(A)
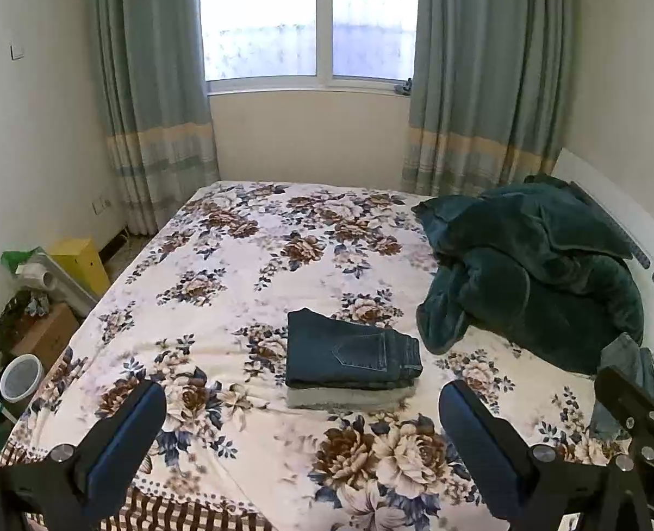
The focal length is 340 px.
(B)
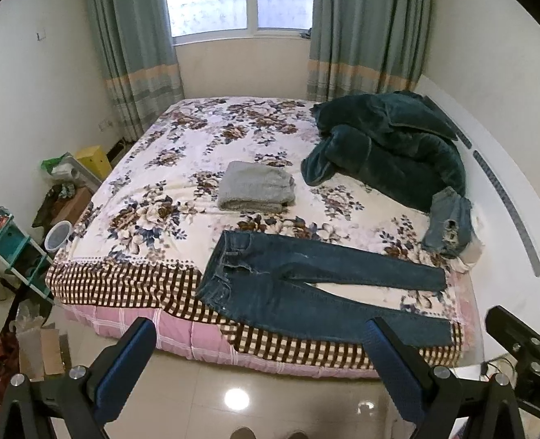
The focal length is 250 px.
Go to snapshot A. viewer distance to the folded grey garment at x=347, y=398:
28 in
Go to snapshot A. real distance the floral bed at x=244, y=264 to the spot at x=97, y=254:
44 in
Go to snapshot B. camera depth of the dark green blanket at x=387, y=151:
42 in
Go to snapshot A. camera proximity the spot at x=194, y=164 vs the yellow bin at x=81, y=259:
the yellow bin at x=81, y=259
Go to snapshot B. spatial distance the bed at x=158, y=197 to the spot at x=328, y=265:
32 in
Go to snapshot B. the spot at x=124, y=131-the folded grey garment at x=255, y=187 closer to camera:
the folded grey garment at x=255, y=187
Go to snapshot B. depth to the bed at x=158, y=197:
42 in
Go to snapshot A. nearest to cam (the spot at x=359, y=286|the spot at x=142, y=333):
the spot at x=142, y=333
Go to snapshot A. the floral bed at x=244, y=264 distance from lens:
46 in
